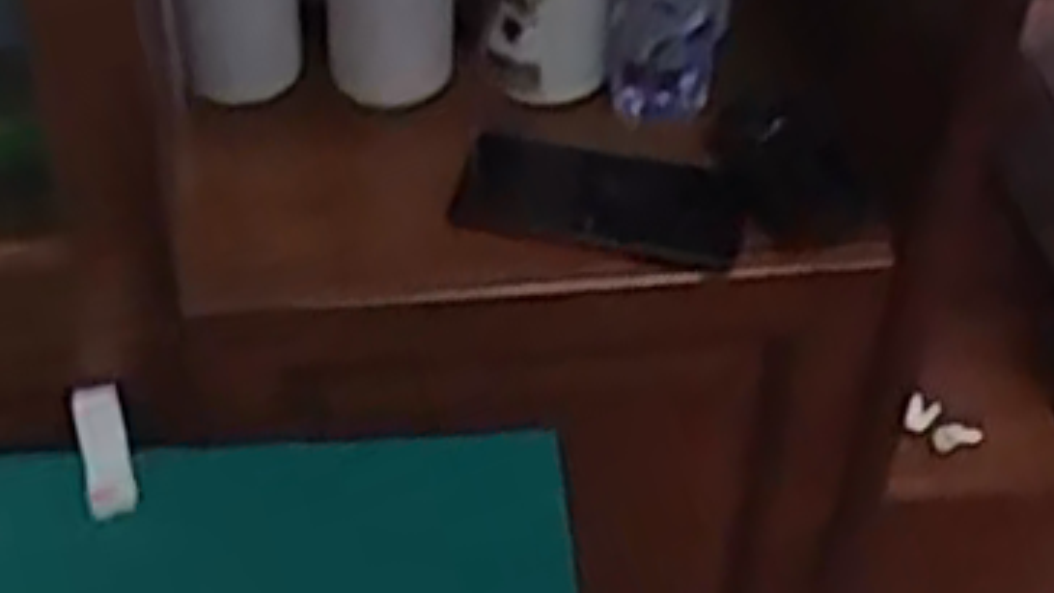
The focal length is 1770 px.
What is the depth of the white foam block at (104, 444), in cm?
98.2
